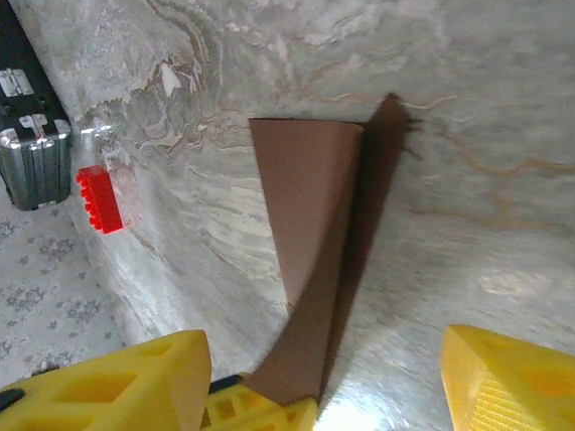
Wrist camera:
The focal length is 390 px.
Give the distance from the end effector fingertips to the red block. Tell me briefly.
The straight-line distance between the gripper tips and the red block is 367 mm.

